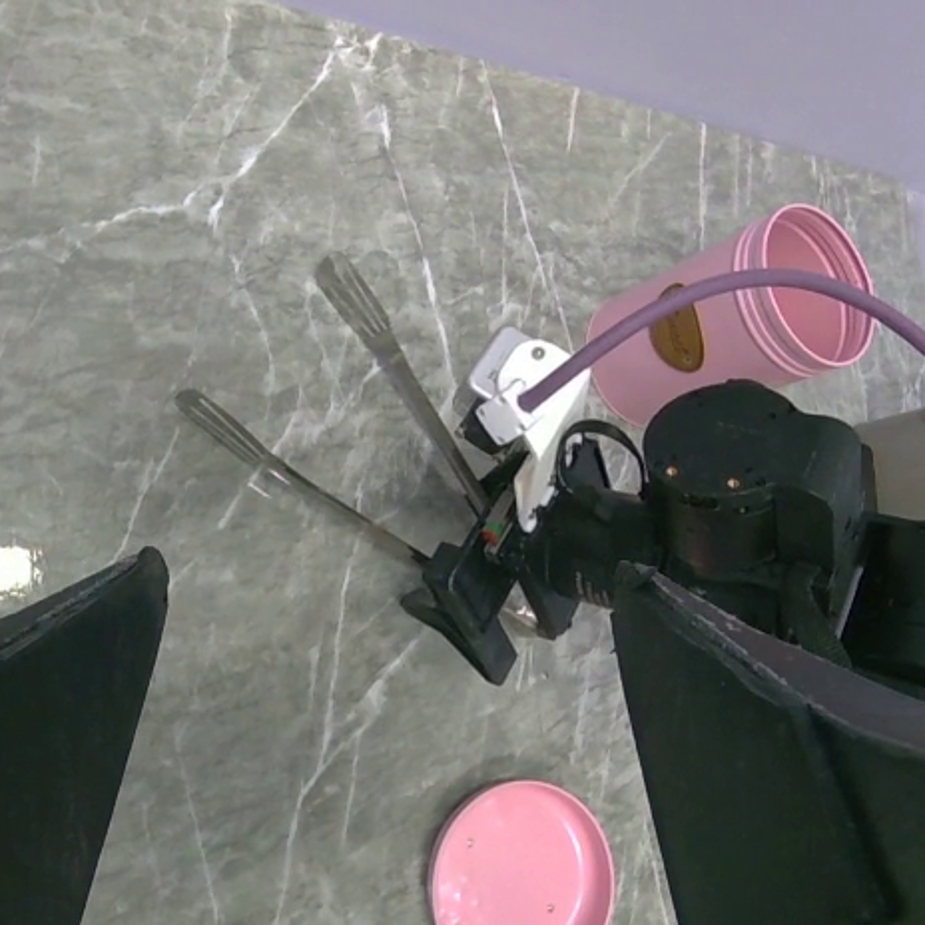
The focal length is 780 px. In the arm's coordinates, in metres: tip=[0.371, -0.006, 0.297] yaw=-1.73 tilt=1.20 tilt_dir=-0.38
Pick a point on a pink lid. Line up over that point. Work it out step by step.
Pink lid: at (521, 872)
Spot straight below the gripper: (137, 642)
Gap right in the image ≈ 0.230 m
Gap up in the image ≈ -0.126 m
Image right, in the arm's axes = (cos(yaw), sin(yaw)) = (cos(-1.73), sin(-1.73)) = (-0.159, -0.987)
Image up, in the arm's axes = (-sin(yaw), cos(yaw)) = (0.987, -0.159)
Move = gap right × image right + gap up × image up = 0.230 × (-0.159, -0.987) + (-0.126) × (0.987, -0.159) = (-0.161, -0.207) m
Goal = tip + move = (0.371, -0.006) + (-0.161, -0.207) = (0.210, -0.213) m
Distance to move = √((-0.161)² + (-0.207)²) = 0.262 m
Lined up before moving (within 0.02 m)? 0.262 ≥ 0.02, so no
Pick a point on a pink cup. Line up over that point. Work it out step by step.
Pink cup: at (776, 337)
Spot straight below the gripper: (137, 642)
Gap right in the image ≈ 0.316 m
Gap up in the image ≈ 0.178 m
Image right, in the arm's axes = (cos(yaw), sin(yaw)) = (cos(-1.73), sin(-1.73)) = (-0.159, -0.987)
Image up, in the arm's axes = (-sin(yaw), cos(yaw)) = (0.987, -0.159)
Move = gap right × image right + gap up × image up = 0.316 × (-0.159, -0.987) + 0.178 × (0.987, -0.159) = (0.125, -0.340) m
Goal = tip + move = (0.371, -0.006) + (0.125, -0.340) = (0.496, -0.346) m
Distance to move = √(0.125² + (-0.340)²) = 0.362 m
Lined up before moving (within 0.02 m)? 0.362 ≥ 0.02, so no
